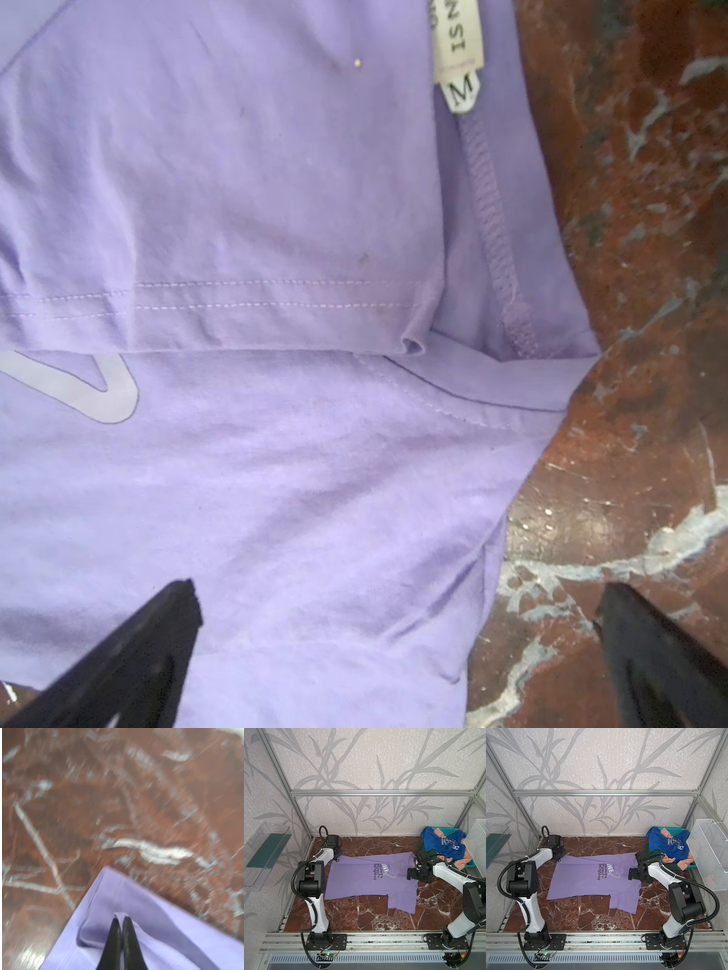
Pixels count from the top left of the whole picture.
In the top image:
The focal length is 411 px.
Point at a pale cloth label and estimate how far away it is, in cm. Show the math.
Location: (459, 57)
Edge pixels: (433, 57), (484, 54)
Apparent span = sqrt((484 - 433)^2 + (57 - 54)^2) = 51 px
Physical span: about 1.4 cm
Distance from the camera = focal length * physical span / apparent span = 411 * 1.4 / 51 = 11.3 cm
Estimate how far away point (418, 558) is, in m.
0.15
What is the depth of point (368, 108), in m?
0.12
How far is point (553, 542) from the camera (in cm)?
14.3
